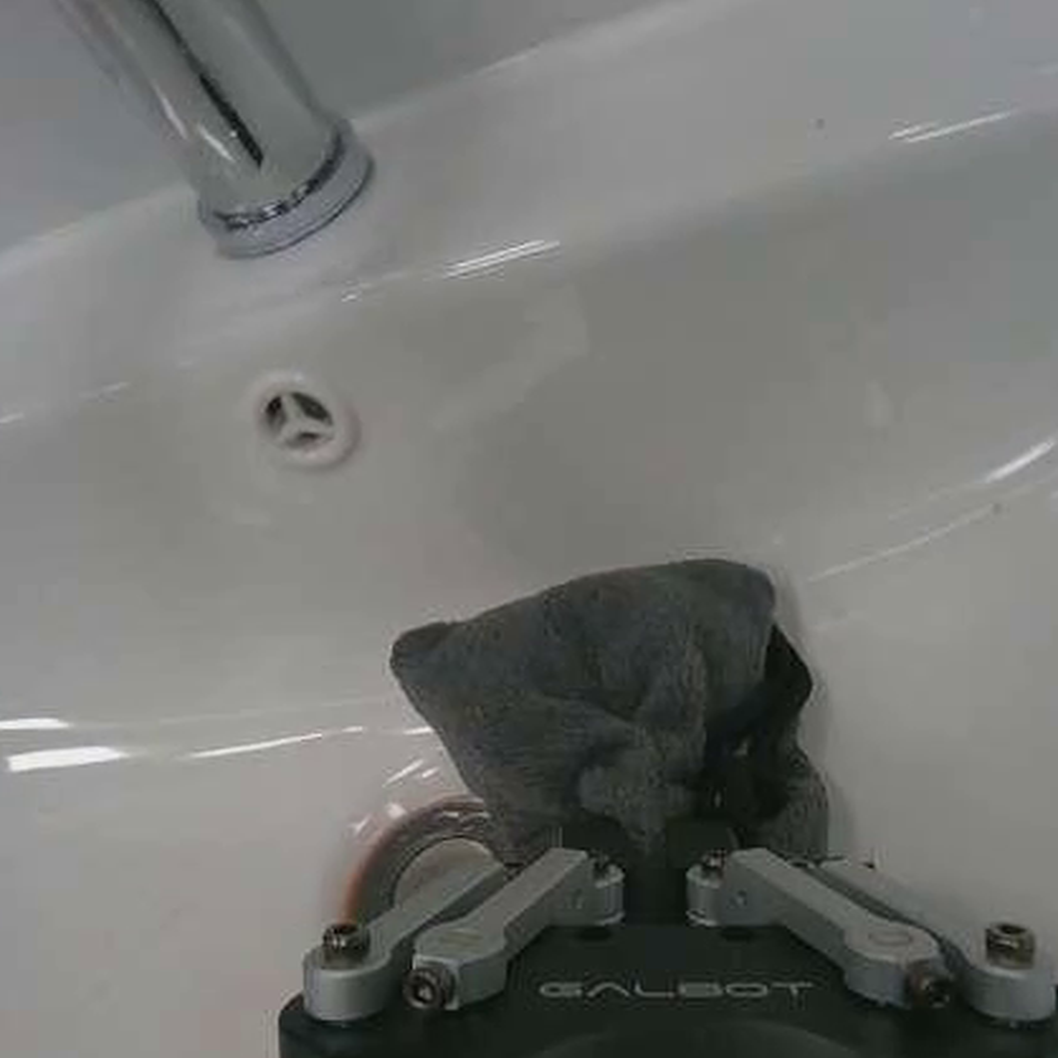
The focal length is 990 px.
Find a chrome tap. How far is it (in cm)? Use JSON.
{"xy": [221, 112], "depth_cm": 23.3}
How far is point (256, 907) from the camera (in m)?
0.29
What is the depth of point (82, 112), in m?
0.28
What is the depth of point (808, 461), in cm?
24.5
